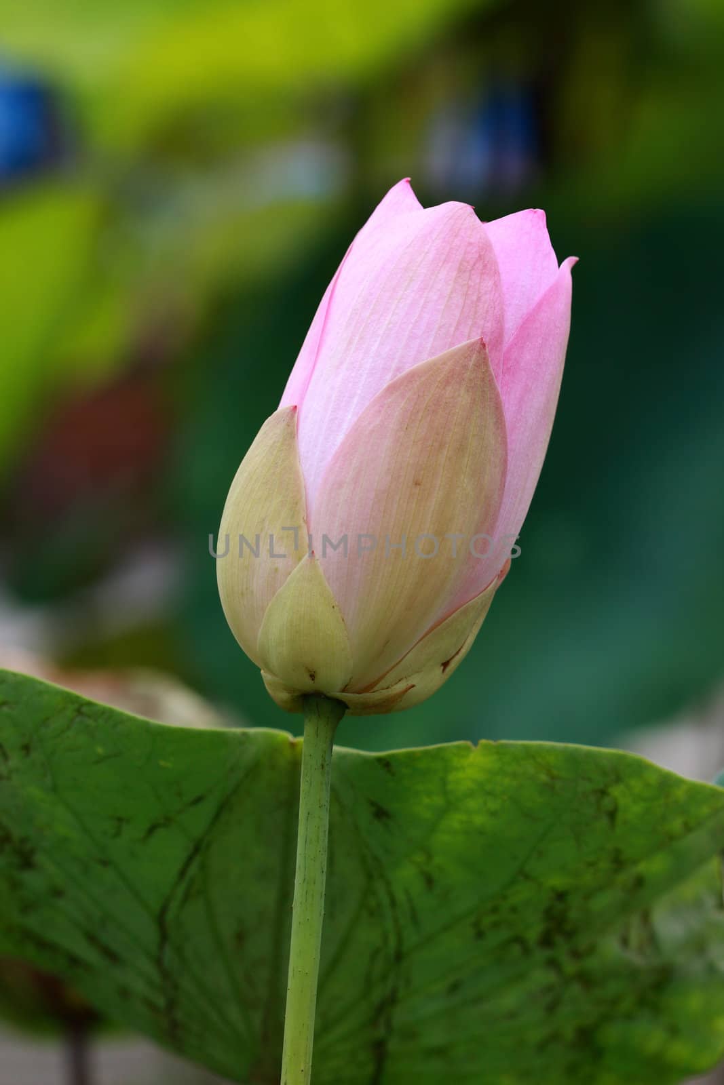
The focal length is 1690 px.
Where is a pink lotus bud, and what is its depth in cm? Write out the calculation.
Position in the image: (399, 458)
Opposite edges: (295, 710), (486, 224)
Size in the image = √((486 − 295)² + (710 − 224)²) = 522 px
Actual size ≈ 10.1 cm
Depth = focal length × actual size ÷ size in the image = 1690 × 10.1 ÷ 522 = 32.7 cm
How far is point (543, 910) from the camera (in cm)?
39.5
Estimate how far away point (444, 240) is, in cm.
33.0
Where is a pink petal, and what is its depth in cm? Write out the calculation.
Position in the image: (526, 422)
Opposite edges: (450, 611), (568, 260)
Size in the image = √((568 − 450)² + (611 − 260)²) = 370 px
Actual size ≈ 7.3 cm
Depth = focal length × actual size ÷ size in the image = 1690 × 7.3 ÷ 370 = 33.3 cm
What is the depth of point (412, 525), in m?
0.323
